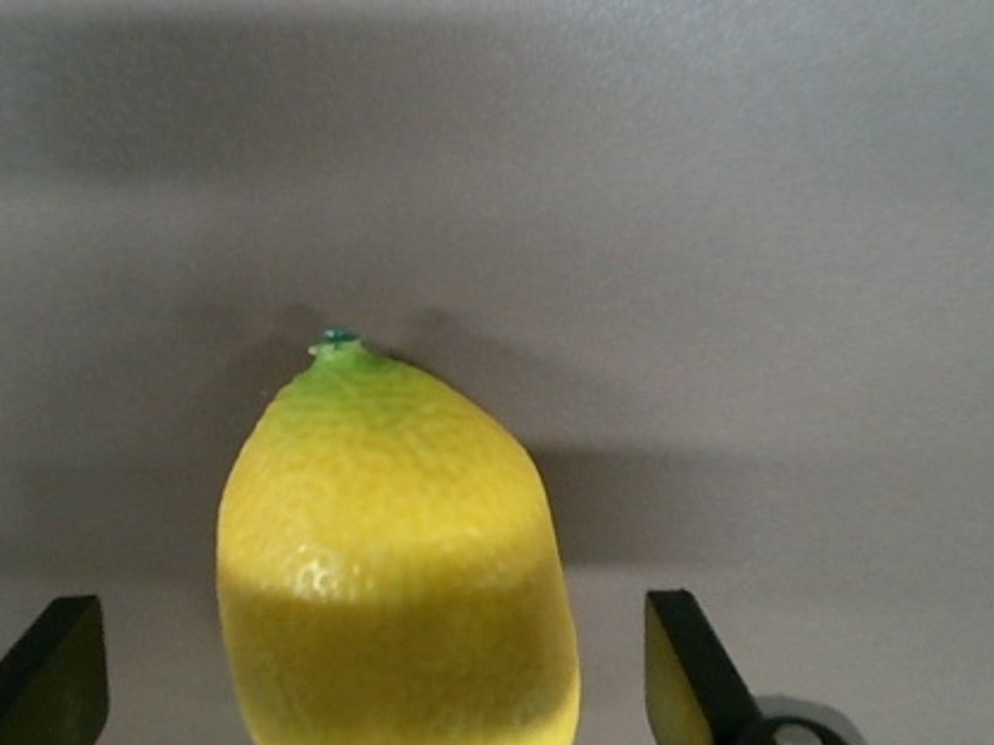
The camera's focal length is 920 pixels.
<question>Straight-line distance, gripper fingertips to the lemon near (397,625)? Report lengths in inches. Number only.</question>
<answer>1.2</answer>
